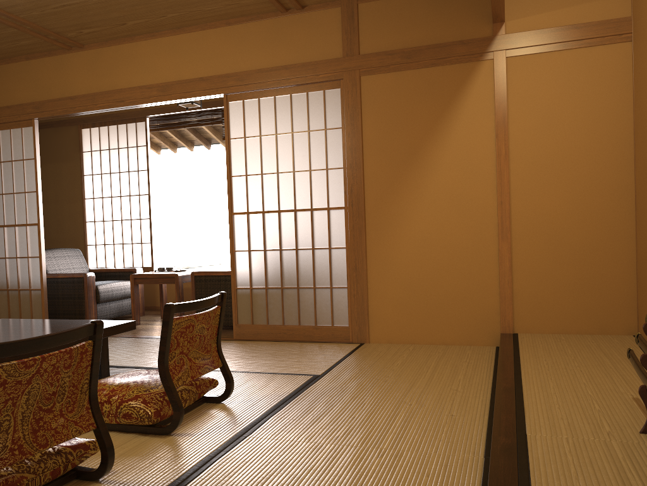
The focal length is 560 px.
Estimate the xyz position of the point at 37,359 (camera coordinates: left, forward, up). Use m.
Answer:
(0.83, 1.63, -0.30)

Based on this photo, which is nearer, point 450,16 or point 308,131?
point 450,16

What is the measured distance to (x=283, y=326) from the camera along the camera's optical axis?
4.34 meters

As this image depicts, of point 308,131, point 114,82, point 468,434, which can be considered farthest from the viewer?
point 114,82

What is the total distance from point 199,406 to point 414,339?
1810 mm

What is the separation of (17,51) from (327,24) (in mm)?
2811

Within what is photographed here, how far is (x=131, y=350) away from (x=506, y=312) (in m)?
2.72

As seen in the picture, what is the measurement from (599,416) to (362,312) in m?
2.16

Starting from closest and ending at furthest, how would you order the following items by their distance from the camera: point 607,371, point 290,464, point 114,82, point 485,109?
point 290,464 < point 607,371 < point 485,109 < point 114,82

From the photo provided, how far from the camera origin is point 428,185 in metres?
3.93

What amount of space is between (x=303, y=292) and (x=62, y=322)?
369cm

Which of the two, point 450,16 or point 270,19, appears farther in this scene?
point 270,19

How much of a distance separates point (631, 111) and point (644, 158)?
42cm

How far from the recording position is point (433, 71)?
389 centimetres

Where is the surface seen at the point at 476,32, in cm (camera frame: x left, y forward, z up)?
(-103, 378, 149)

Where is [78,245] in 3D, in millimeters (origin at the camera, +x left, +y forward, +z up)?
(3060, 6983, 112)

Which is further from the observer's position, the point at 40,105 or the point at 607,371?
the point at 40,105

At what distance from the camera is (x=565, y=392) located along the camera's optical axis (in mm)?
2386

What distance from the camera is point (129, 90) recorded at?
15.2 feet

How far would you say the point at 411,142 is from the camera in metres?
3.95

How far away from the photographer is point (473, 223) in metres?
3.84

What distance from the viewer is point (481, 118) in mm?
3796

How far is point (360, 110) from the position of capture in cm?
405
